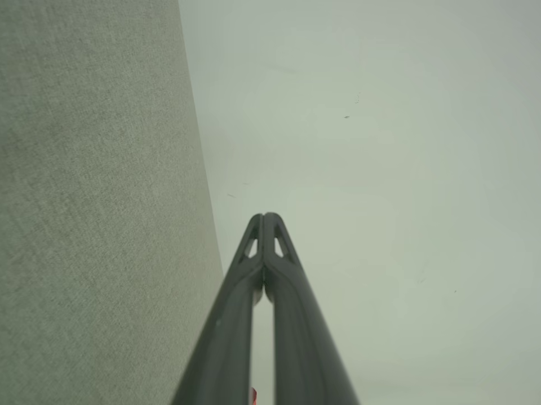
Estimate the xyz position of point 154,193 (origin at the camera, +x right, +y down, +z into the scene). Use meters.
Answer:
(-0.110, -0.009, 0.253)

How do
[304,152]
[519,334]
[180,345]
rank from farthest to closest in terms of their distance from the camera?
[519,334]
[304,152]
[180,345]

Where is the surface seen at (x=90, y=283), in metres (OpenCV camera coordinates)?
(-0.116, 0.052, 0.166)

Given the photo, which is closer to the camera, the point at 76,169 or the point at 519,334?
the point at 76,169

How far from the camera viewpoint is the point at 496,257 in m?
0.56

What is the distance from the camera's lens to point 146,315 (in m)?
0.23

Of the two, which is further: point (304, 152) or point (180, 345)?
point (304, 152)

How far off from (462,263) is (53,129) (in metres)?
0.71

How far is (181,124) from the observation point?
0.34 m

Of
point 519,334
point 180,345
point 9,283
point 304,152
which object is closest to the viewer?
point 9,283

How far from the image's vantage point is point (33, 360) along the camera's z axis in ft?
0.42

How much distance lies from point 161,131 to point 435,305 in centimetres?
67.7

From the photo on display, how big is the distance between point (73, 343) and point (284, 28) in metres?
0.49

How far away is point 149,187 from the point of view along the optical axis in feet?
0.80

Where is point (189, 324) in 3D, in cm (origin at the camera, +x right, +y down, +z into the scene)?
(-10.4, 15.8, 33.8)

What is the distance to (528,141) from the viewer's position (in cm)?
47.2

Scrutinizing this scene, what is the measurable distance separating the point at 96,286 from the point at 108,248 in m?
0.03

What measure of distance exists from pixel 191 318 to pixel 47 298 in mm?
234

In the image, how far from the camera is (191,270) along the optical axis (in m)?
0.36

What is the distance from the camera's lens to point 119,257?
0.20m

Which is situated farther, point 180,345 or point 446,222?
point 446,222

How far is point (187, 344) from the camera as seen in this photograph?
1.086 feet

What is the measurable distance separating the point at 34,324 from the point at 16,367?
0.02 m
